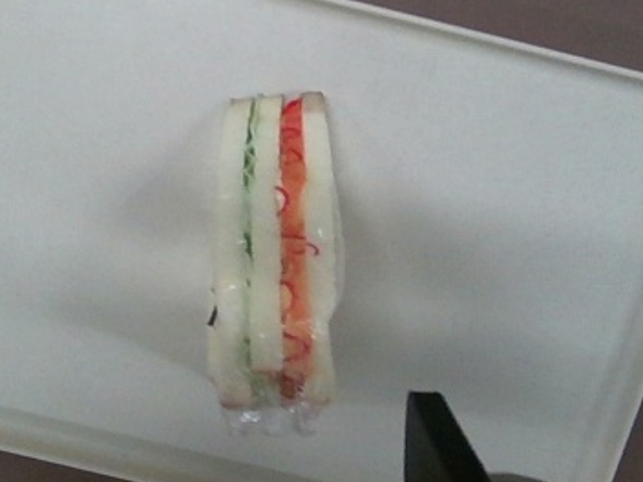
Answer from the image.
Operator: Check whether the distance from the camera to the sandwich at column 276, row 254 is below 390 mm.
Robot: yes
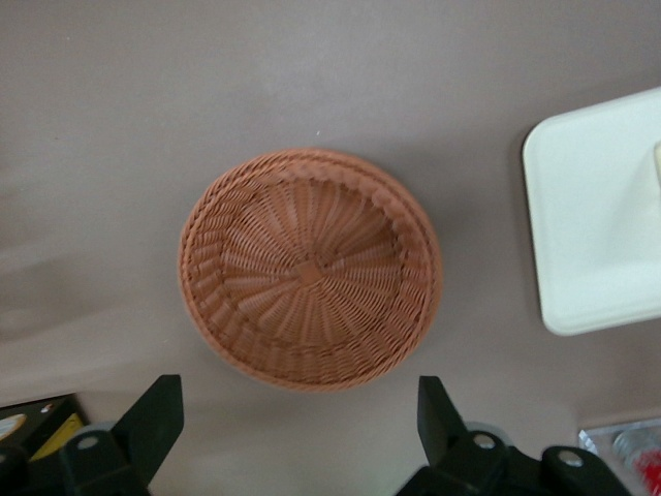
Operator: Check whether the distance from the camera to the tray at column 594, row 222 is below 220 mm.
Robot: no
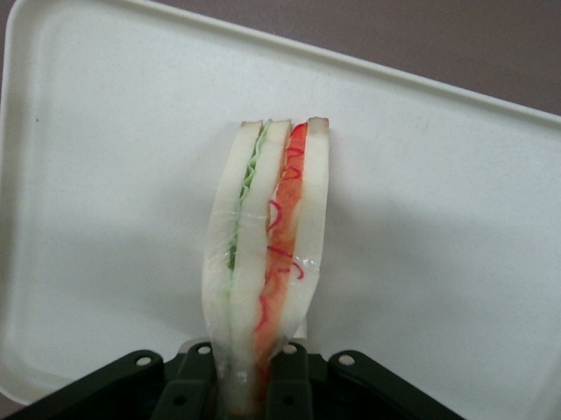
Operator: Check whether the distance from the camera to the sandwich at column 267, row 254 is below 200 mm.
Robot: yes
